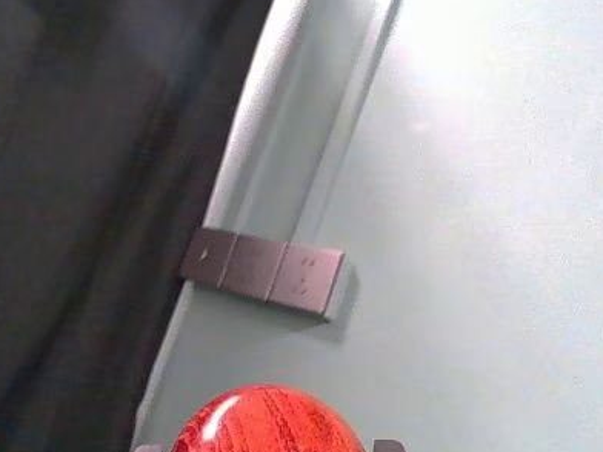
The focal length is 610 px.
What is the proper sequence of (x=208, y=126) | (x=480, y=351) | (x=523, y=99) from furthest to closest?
(x=208, y=126) → (x=523, y=99) → (x=480, y=351)

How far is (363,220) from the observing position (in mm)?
838

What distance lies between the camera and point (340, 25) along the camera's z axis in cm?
97.5

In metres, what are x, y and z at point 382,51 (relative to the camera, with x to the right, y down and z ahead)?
(0.117, -0.258, 0.923)

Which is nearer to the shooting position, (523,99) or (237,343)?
(523,99)

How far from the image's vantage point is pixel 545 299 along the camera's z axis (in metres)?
0.699

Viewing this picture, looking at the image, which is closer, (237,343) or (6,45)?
(6,45)

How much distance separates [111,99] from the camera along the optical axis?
0.833m

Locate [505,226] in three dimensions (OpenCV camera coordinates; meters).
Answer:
(0.237, 0.001, 0.746)

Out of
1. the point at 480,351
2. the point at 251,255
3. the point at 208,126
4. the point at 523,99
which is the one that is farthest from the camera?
the point at 208,126

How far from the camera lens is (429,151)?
32.57 inches

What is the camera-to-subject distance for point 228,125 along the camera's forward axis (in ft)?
3.176

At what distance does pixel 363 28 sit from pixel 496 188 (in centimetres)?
34.4

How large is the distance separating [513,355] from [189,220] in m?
0.485

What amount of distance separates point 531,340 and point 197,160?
1.730 ft

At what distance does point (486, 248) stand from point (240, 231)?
0.355 m

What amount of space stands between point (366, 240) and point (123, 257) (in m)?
0.348

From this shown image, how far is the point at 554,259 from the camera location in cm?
70.8

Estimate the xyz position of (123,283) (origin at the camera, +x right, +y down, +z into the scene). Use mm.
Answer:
(-260, 85, 863)

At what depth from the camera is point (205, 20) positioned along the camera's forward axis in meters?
0.927

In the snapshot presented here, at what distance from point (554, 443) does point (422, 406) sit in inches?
5.45

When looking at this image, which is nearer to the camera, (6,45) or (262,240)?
(6,45)

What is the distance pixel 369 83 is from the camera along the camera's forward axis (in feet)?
3.002
